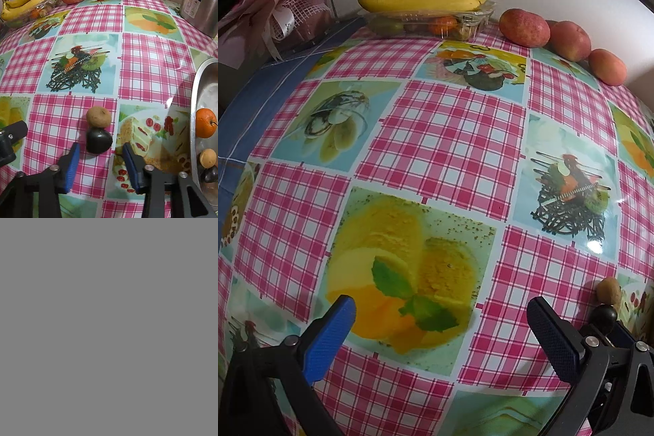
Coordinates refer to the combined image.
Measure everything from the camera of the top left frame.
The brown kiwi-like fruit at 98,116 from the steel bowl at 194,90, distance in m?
0.110 meters

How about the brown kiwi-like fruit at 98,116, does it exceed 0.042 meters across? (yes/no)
No

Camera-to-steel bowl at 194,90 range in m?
0.096 meters

